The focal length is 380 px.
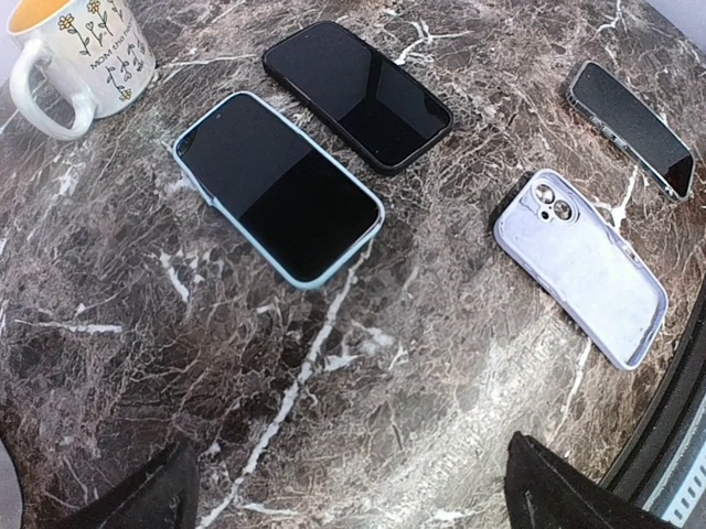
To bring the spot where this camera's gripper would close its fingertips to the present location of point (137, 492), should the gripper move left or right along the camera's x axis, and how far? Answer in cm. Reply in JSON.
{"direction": "left", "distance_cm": 4.7}

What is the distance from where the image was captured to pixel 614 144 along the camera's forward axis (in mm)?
261

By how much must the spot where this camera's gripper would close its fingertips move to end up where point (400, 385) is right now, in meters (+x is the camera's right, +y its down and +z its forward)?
(0.032, 0.017, 0.125)

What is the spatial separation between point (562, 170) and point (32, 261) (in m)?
0.429

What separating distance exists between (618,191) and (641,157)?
4.8cm

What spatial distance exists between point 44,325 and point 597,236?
422mm

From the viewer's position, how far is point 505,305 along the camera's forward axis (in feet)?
0.749

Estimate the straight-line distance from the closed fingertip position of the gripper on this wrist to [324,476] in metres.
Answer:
0.133

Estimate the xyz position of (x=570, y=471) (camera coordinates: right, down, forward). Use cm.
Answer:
(5.1, 4.6, 6.6)

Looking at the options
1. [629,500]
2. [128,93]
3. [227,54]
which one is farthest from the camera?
[227,54]

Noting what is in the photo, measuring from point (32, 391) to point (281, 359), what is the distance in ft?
0.679

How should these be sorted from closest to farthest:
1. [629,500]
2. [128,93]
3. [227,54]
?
[629,500] < [128,93] < [227,54]

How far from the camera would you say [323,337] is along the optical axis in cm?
22.5

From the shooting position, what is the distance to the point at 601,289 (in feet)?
0.743

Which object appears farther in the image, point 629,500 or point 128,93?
point 128,93

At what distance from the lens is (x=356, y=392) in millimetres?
216

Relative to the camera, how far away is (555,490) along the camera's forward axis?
6.4 cm

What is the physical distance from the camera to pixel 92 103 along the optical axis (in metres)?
0.236

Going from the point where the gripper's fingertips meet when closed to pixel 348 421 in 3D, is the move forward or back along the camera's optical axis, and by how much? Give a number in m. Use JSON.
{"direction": "forward", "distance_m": 0.120}

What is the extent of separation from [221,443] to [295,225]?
144mm

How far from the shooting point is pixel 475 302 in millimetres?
229

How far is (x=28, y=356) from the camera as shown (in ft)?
0.716

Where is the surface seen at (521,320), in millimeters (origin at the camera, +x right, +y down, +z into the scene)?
(115, 35, 226)

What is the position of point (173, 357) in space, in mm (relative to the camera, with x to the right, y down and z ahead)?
(-109, 58, 221)

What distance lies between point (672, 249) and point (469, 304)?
0.204 m

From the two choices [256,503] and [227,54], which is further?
[227,54]

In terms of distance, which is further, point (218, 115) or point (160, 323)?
point (218, 115)
